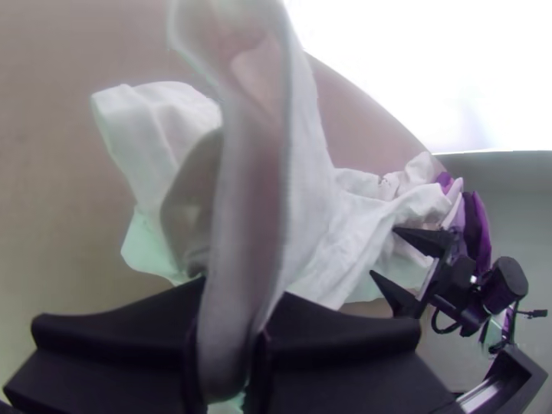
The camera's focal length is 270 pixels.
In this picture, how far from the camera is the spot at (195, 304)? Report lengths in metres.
I'd estimate 0.066m.
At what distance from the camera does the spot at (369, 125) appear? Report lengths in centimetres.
Roughly 41.6cm.
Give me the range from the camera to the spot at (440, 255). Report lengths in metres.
It's 0.336m away.
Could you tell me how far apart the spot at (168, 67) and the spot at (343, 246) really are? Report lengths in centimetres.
They're about 26.8cm apart.
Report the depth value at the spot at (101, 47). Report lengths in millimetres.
162mm.
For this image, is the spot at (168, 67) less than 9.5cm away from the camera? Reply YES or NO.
NO
